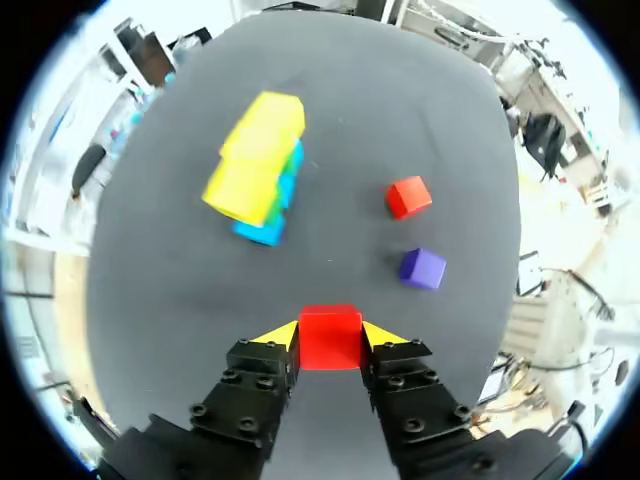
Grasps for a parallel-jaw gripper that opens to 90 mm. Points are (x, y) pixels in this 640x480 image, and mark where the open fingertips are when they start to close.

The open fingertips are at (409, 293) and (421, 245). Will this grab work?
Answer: Yes

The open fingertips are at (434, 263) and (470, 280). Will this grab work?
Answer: No

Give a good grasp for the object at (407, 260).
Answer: [[408, 232], [422, 305]]

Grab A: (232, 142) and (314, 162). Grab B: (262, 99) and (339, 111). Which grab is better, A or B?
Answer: A

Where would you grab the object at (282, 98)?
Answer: [[213, 169], [305, 206]]

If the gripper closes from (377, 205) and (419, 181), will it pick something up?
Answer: Yes

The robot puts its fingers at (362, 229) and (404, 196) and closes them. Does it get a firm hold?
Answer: No

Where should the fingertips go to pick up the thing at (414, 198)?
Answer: [[398, 175], [412, 229]]

